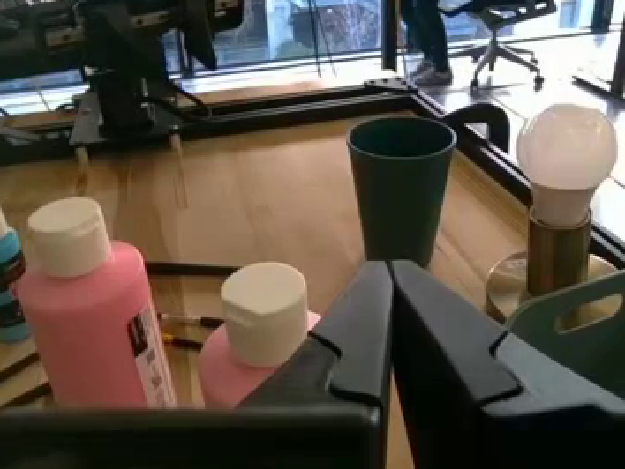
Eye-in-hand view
[request] How far must I push the gripper forward so the fingertips line up with the white cap at <263, 288>? Answer in a sentence.
[reply] The forward distance from the fingertips along the gripper's pointing direction to the white cap at <263, 288> is 58 millimetres.
[request] Compute the lateral displacement of the white cap at <263, 288> from the center of the fingertips. Answer in a sentence.
[reply] The left/right displacement of the white cap at <263, 288> relative to the tool tip is 35 millimetres to the left.
[request] To aim the TCP right at the white cap at <263, 288>, is that up or down in the image? Answer in a sentence.
[reply] In my own camera frame, to point at the white cap at <263, 288> I have to go down.
